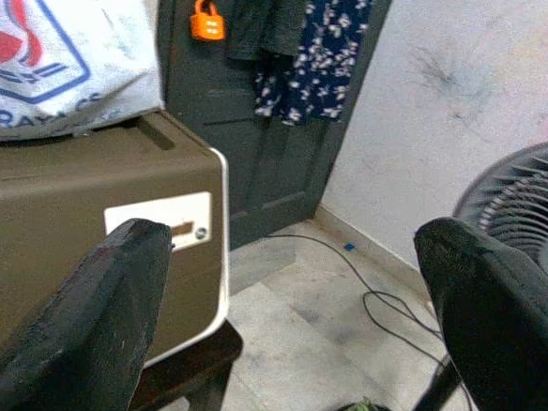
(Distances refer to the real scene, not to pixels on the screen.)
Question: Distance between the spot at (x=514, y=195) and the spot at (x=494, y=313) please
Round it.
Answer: 48 cm.

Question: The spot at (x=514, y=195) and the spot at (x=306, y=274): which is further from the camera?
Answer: The spot at (x=306, y=274).

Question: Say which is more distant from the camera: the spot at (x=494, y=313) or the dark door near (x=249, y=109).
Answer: The dark door near (x=249, y=109).

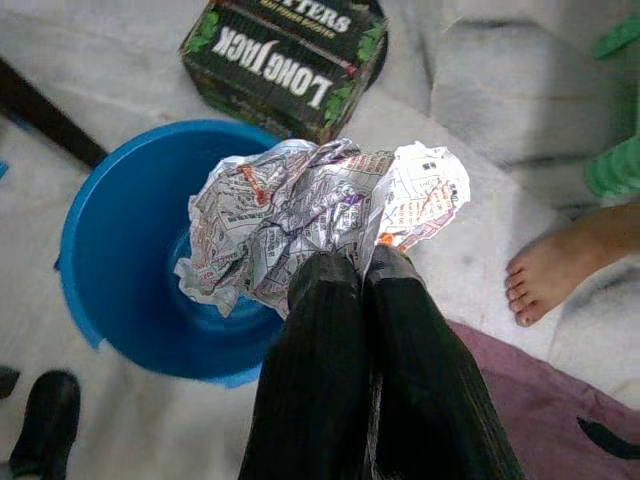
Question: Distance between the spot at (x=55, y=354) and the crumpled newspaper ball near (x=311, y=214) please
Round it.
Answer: 65 cm.

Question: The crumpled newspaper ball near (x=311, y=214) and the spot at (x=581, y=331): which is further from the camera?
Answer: The spot at (x=581, y=331).

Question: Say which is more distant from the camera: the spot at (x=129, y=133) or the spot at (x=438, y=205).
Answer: The spot at (x=129, y=133).

